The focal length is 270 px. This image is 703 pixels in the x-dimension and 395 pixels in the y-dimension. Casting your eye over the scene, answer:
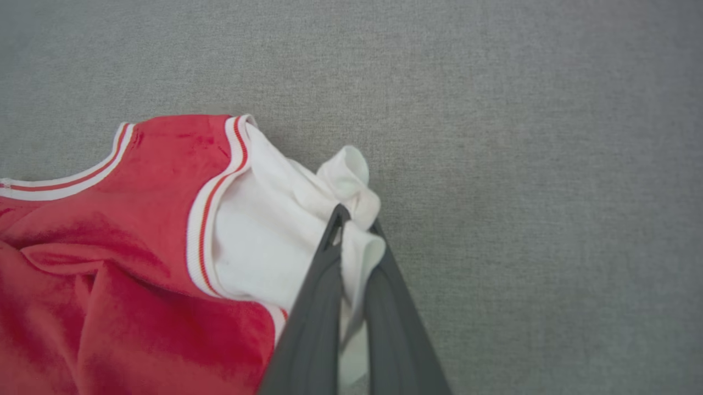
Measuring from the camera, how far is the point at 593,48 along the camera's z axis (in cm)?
16.9

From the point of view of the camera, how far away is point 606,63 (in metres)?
0.165

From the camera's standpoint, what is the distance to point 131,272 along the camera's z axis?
14.9cm

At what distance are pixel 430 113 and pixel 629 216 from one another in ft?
0.419

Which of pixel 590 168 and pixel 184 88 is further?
pixel 184 88

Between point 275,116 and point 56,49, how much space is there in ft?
0.837

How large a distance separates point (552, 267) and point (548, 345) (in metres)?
0.042

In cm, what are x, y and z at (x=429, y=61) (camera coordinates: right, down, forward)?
(5.4, -9.0, 17.9)

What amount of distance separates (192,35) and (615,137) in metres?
0.310

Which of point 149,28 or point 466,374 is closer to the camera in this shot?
point 466,374

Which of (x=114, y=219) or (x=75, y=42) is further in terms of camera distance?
(x=75, y=42)

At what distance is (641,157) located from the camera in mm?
150

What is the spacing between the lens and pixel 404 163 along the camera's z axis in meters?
0.165

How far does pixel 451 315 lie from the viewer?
148mm

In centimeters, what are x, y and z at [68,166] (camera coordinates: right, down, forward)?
(-22.1, -2.3, 20.1)

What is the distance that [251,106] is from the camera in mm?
188

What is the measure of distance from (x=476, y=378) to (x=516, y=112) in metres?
0.157

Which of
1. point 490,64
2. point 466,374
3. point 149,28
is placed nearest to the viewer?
point 466,374

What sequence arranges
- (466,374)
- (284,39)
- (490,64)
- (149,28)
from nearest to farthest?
(466,374), (490,64), (284,39), (149,28)

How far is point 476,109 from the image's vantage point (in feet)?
0.550

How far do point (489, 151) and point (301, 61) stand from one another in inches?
5.55

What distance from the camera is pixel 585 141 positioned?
156mm

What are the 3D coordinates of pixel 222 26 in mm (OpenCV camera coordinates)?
(-103, -136, 212)
